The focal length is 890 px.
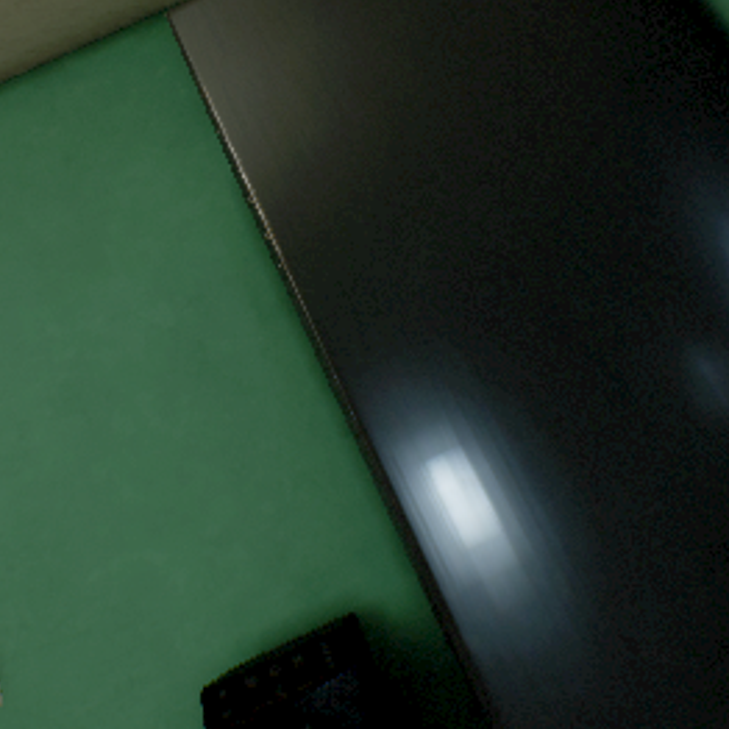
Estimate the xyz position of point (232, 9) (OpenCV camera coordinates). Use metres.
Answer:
(-0.18, -0.48, 1.13)

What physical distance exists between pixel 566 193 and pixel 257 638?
0.97 metres

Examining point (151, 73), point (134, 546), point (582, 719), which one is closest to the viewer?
point (582, 719)

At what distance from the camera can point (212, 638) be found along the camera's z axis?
5.39 feet

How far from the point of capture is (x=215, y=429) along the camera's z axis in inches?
67.1

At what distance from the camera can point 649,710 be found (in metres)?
0.97

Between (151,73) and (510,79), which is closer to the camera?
(510,79)

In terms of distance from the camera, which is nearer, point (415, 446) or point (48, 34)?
point (415, 446)

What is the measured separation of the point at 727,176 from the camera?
1.07 m

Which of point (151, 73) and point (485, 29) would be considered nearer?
point (485, 29)

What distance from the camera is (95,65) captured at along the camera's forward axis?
73.0 inches

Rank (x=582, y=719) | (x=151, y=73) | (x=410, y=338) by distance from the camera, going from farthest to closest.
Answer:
(x=151, y=73) → (x=410, y=338) → (x=582, y=719)

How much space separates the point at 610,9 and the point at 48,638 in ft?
4.51

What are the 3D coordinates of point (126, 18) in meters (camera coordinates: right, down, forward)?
(-0.53, -0.77, 1.84)

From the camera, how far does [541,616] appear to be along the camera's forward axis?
0.99m

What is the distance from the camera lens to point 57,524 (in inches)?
66.1

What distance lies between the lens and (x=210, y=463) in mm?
1693

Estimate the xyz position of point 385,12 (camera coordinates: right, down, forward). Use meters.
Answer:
(0.03, -0.46, 1.11)

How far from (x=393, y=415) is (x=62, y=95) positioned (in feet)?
4.09

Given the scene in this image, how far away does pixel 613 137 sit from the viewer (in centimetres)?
107

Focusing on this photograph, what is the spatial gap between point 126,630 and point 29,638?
0.18 m

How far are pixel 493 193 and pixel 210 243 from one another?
846mm

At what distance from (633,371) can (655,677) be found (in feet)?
0.93
